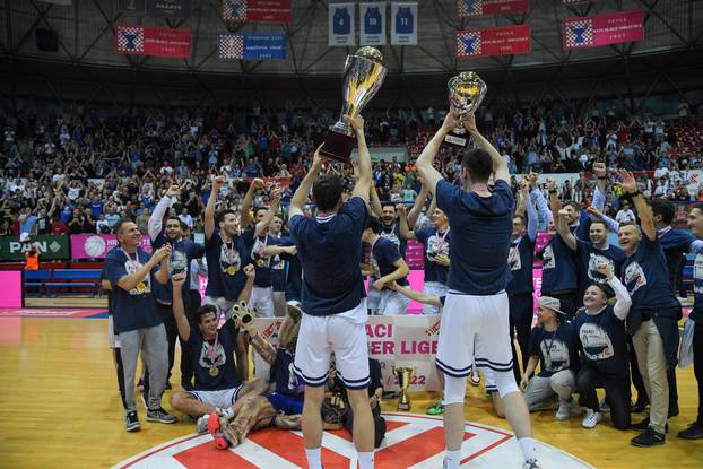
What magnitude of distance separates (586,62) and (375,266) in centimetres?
1990

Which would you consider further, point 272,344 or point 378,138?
point 378,138

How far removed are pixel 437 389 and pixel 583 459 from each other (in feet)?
6.71

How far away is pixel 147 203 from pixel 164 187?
1584 millimetres

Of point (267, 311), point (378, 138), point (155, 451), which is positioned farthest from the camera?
point (378, 138)

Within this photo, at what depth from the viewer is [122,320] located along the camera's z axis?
529cm

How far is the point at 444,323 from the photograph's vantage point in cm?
395

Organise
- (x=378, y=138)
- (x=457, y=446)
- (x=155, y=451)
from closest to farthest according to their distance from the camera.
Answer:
(x=457, y=446) → (x=155, y=451) → (x=378, y=138)

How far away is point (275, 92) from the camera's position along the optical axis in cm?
2692

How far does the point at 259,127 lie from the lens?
25.6m

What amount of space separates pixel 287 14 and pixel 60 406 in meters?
16.7

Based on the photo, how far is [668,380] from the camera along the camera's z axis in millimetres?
5305

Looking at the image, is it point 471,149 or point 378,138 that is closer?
point 471,149

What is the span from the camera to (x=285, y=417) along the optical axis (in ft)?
17.5

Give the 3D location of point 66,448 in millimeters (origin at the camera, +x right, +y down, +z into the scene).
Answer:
(-2408, 1802, 5008)

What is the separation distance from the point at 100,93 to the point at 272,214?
22.8 metres

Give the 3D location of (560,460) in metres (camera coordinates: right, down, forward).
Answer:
(1.61, 1.74, 4.58)

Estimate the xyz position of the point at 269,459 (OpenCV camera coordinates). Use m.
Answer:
(-0.64, 1.77, 4.66)

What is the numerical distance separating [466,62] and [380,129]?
14.6 ft

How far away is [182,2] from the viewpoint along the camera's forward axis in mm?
19406

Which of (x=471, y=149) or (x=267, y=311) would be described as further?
(x=267, y=311)

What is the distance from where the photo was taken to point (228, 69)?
2459 centimetres

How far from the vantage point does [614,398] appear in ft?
17.5
